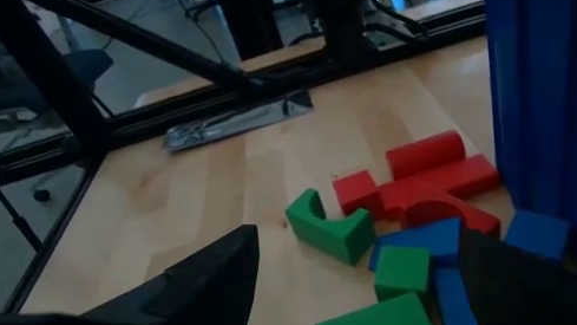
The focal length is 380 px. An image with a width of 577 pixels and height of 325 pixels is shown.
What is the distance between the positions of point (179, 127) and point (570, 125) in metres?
0.437

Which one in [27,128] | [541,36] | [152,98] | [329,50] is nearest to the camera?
[541,36]

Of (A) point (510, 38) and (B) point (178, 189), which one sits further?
(B) point (178, 189)

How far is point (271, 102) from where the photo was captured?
1.645 feet

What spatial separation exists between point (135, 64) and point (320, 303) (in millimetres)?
1999

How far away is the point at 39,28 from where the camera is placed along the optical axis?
46.6cm

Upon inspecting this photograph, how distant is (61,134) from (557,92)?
23.53 inches

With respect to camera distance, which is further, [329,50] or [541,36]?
[329,50]

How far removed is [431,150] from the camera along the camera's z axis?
0.302 meters

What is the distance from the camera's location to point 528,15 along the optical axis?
181 millimetres

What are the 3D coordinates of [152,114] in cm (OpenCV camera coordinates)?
(-19.2, -6.8, 56.5)

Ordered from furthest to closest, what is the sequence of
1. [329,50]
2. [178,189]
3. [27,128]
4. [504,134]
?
[27,128] > [329,50] > [178,189] > [504,134]

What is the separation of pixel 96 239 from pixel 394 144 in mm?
309

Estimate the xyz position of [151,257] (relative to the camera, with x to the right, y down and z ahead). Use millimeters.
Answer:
(-120, 84, 345)

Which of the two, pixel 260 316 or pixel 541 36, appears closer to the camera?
pixel 541 36

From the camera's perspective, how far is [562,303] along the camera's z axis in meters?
0.061

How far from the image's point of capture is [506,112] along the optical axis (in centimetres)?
23.7

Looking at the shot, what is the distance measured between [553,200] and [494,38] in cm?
10.7

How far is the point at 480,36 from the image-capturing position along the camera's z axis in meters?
0.486

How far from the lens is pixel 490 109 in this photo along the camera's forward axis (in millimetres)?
361

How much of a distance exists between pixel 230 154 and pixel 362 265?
227 mm

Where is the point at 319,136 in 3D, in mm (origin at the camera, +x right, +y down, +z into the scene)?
(34, -28, 414)

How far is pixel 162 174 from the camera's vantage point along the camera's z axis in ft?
1.494
